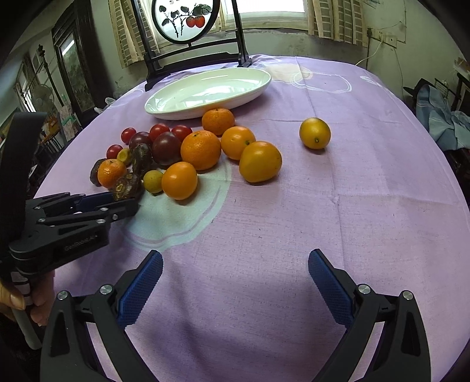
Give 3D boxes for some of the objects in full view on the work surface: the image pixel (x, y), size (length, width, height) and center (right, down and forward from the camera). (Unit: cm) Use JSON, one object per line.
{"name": "orange fruit", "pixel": [260, 161], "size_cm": [3.8, 2.5, 3.3], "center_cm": [2.3, -2.3, 16.5]}
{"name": "orange fruit", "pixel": [179, 182], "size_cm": [3.4, 2.6, 2.9], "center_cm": [-4.9, -0.5, 16.7]}

